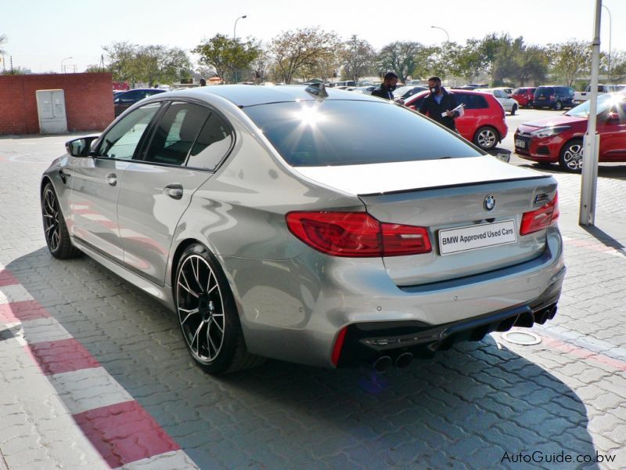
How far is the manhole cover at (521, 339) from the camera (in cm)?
436.3
